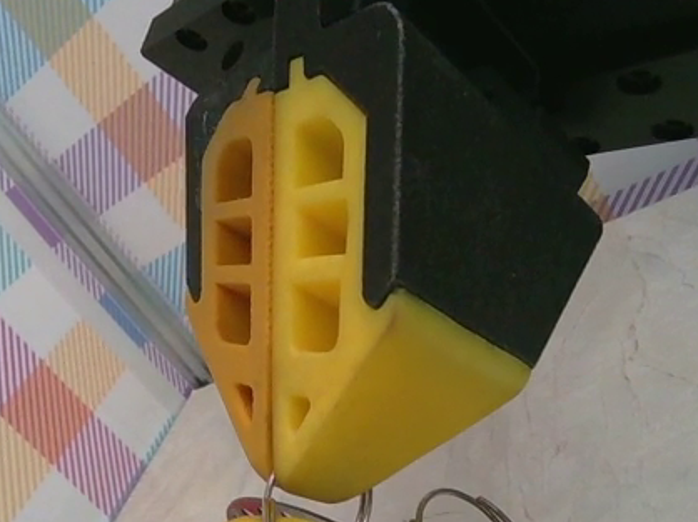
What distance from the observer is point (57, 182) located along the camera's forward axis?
0.811 meters

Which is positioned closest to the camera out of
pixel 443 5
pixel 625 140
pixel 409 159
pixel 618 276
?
pixel 409 159

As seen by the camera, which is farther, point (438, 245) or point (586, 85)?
point (586, 85)

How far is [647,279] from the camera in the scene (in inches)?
20.18

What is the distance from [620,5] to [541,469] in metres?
0.354

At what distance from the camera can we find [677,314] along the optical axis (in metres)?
0.462

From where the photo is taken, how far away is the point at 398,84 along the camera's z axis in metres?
0.083

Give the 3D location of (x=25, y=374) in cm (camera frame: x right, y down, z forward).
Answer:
(-36.6, 12.8, 69.7)

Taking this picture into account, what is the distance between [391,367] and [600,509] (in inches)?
12.91

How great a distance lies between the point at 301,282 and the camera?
94 mm

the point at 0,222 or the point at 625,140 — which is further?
the point at 0,222

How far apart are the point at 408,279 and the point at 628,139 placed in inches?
2.62

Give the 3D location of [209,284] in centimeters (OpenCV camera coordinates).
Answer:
(-2.4, 0.4, 11.3)

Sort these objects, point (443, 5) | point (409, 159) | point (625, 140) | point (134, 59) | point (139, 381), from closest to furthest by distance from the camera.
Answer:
point (409, 159) → point (443, 5) → point (625, 140) → point (134, 59) → point (139, 381)

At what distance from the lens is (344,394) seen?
0.284ft

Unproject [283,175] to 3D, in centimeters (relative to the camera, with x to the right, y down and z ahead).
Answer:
(-1.0, -1.3, 9.9)

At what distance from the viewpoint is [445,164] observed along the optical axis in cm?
8.8

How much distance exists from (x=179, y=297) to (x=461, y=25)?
0.812m

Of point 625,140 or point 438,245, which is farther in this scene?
point 625,140

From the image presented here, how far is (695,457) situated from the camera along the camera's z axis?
0.358 metres

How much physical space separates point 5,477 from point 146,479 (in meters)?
0.150

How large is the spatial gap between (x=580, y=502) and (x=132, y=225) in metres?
0.641

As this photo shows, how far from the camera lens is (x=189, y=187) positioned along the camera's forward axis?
12.1cm
